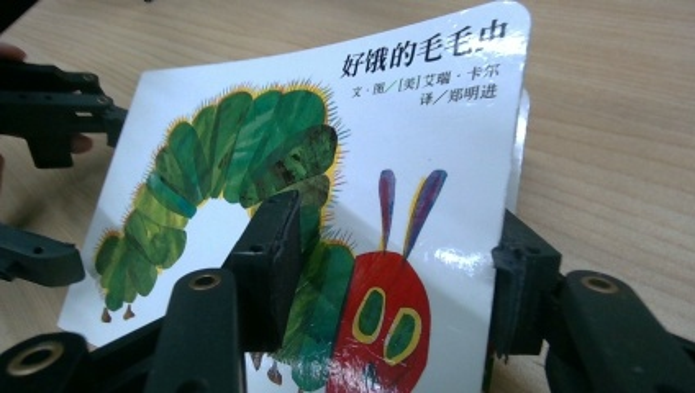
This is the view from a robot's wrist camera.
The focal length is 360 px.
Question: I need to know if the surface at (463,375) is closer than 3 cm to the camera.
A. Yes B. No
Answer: B

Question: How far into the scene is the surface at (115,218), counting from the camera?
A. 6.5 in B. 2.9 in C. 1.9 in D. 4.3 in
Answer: A

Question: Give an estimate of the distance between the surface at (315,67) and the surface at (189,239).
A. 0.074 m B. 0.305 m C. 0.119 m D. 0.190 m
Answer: A

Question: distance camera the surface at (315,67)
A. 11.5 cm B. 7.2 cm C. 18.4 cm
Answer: A

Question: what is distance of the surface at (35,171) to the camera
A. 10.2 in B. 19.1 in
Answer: A

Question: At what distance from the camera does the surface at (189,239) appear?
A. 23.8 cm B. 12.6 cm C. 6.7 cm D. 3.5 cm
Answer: B

